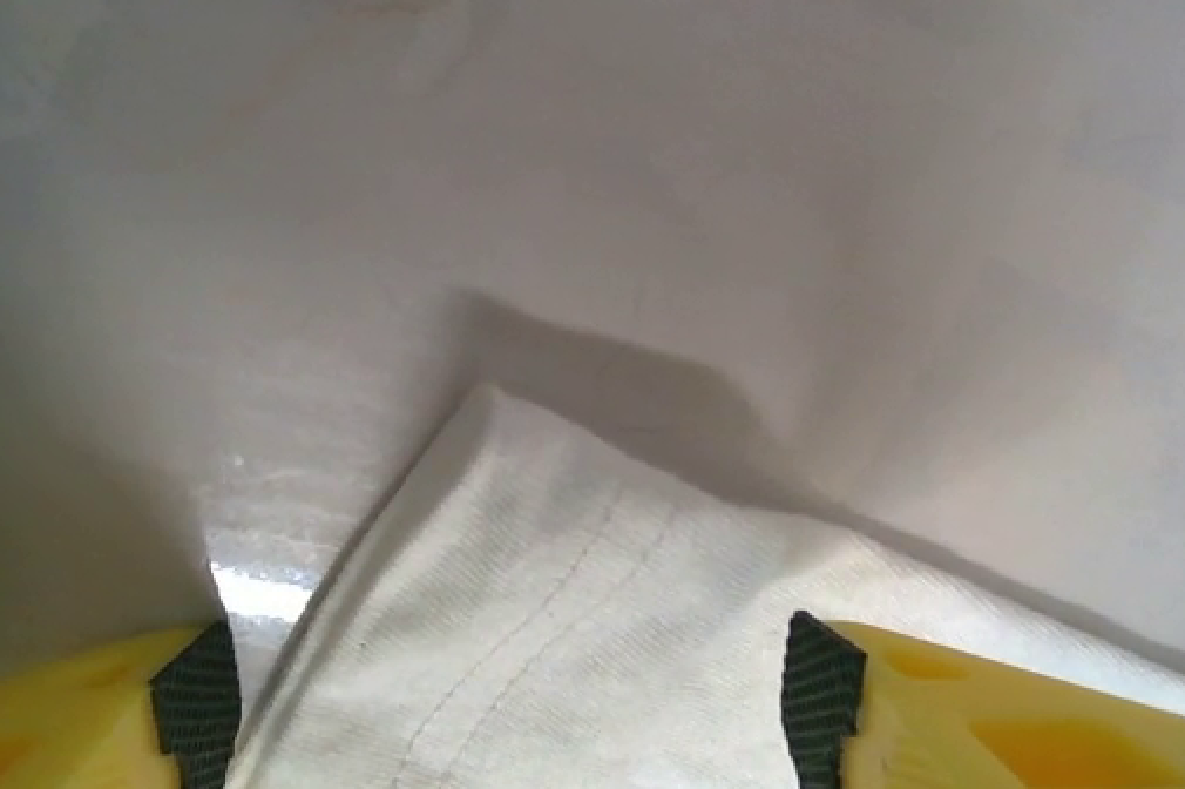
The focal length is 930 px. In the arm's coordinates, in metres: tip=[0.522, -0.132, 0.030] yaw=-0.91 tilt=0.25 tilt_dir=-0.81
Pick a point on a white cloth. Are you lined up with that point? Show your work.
White cloth: pixel (526, 693)
Going straight down, the gripper lands at: (489, 623)
Gap right in the picture ≈ 0.004 m
Gap up in the picture ≈ -0.012 m
Picture right, in the arm's axes = (cos(yaw), sin(yaw)) = (cos(-0.91), sin(-0.91)) = (0.614, -0.790)
Picture up, in the arm's axes = (-sin(yaw), cos(yaw)) = (0.790, 0.614)
Move = gap right * picture right + gap up * picture up = 0.004 * (0.614, -0.790) + (-0.012) * (0.790, 0.614) = (-0.007, -0.011) m
Goal = tip + move = (0.522, -0.132) + (-0.007, -0.011) = (0.515, -0.143) m
Distance to move = sqrt((-0.007)^2 + (-0.011)^2) = 0.013 m
Lined up (within 0.02 m)? 0.013 < 0.02, so yes
